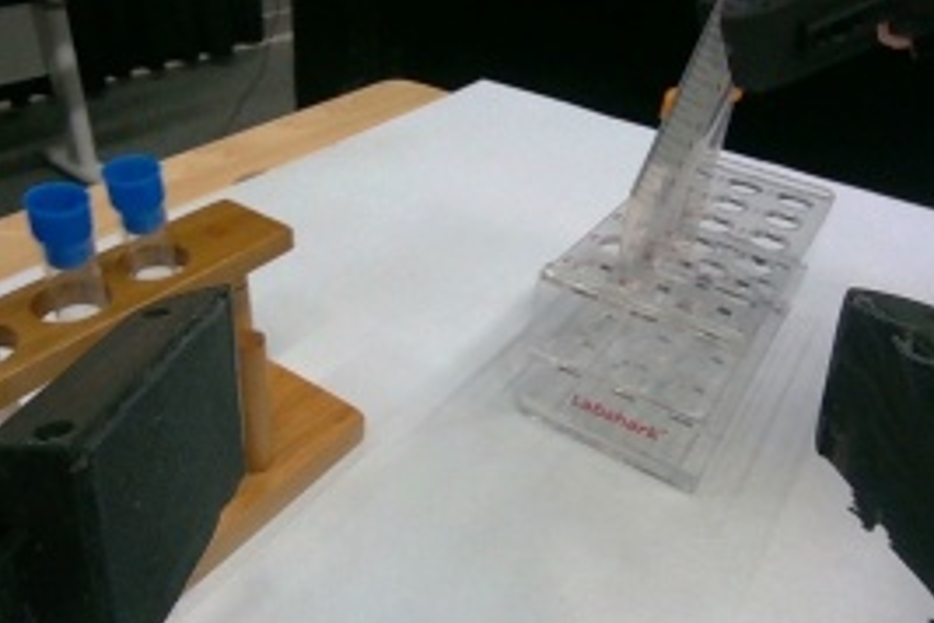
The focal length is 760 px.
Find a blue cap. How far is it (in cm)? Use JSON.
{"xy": [134, 173], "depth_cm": 21.8}
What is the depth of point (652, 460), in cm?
29.8
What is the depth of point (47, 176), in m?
1.777
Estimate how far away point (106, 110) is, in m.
2.155
